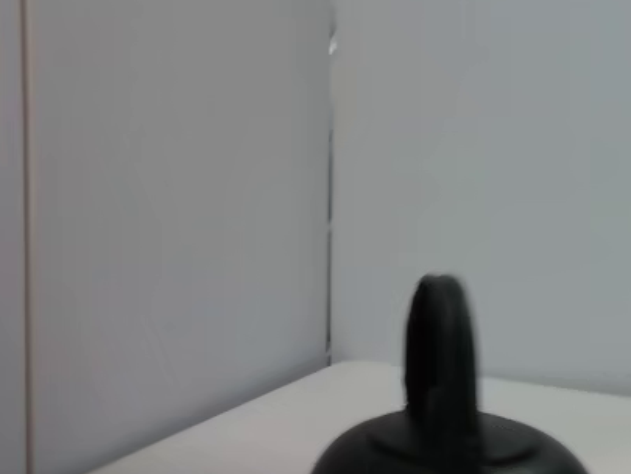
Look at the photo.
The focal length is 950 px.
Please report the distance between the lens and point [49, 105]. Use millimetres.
567 millimetres.
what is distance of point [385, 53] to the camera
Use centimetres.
87.1 centimetres.
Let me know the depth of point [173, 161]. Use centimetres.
68.2 centimetres.
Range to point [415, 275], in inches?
35.0 inches.
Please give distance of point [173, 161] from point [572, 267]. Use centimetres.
36.2 centimetres.
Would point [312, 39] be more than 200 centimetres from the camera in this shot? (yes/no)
No.
